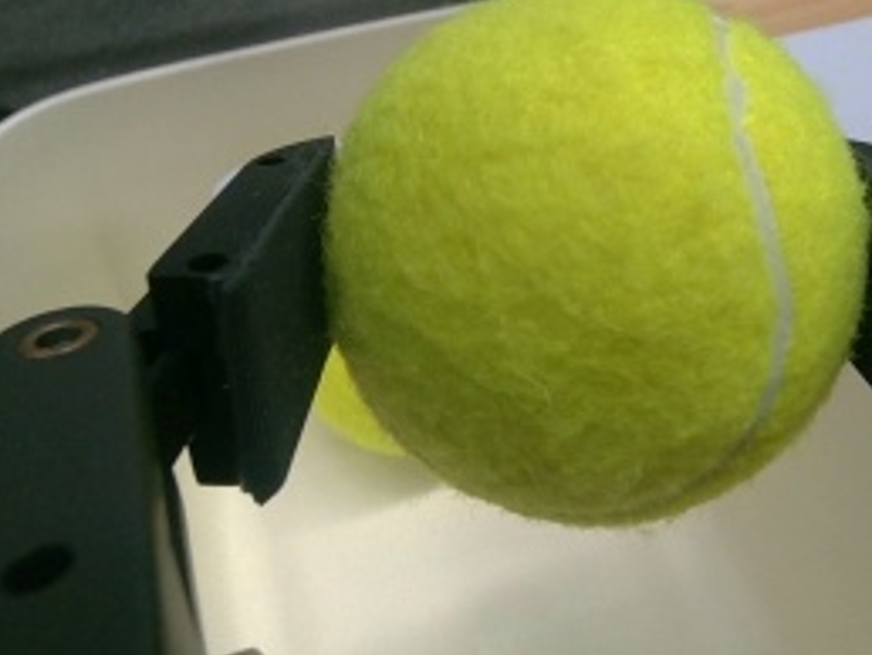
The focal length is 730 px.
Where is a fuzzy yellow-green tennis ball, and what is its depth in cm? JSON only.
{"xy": [596, 227], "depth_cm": 7.6}
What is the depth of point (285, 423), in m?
0.087
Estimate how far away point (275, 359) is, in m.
0.083
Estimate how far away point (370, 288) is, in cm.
8.8
